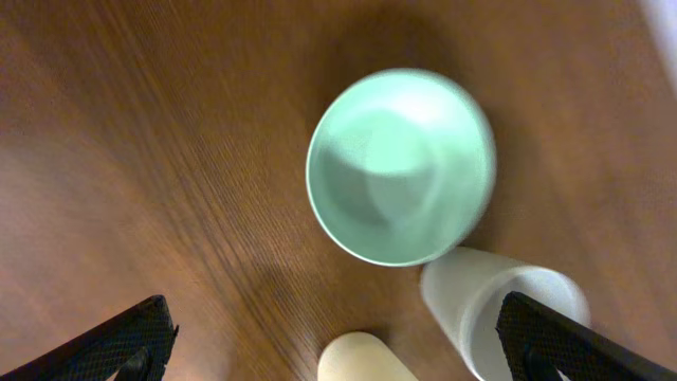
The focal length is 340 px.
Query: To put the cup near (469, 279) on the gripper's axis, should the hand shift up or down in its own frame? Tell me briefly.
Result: Go down.
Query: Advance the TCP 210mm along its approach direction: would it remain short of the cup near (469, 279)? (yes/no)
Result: No.
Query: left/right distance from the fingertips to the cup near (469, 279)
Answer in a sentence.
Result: The sideways correction needed to align the end effector with the cup near (469, 279) is 80mm to the right.
